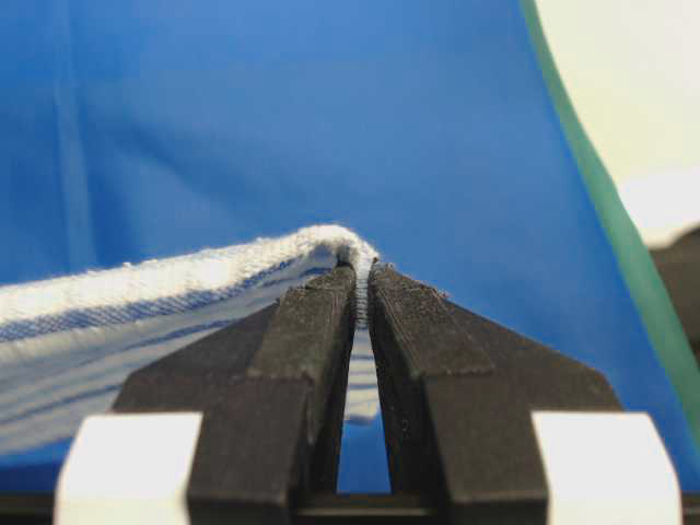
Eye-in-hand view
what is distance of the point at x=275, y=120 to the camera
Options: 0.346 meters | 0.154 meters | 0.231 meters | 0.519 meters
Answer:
0.346 meters
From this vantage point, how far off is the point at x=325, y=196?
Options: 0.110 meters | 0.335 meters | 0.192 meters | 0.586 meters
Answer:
0.335 meters
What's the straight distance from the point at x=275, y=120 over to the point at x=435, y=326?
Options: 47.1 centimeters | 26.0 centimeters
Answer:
26.0 centimeters
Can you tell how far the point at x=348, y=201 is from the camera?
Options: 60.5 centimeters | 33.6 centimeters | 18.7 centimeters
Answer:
33.6 centimeters
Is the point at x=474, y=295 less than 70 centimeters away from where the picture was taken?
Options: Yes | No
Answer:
Yes
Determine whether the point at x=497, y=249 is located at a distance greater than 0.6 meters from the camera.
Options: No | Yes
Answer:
No
